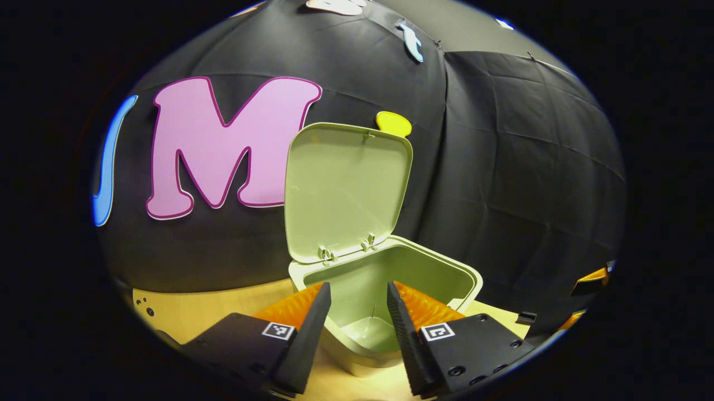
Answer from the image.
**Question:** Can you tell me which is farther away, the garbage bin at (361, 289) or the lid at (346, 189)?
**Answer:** Between the lid at (346, 189) and the garbage bin at (361, 289), the one that lies farther from the camera is the garbage bin.

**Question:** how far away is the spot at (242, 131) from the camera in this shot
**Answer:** The distance between the lens and the spot at (242, 131) is 24.2 cm.

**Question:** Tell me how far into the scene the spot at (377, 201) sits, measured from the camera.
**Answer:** The spot at (377, 201) sits 27.3 cm from the camera.

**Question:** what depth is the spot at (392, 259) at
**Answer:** The spot at (392, 259) sits 32.5 cm from the camera.

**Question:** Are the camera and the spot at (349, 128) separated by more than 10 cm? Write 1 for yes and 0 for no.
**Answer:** 1

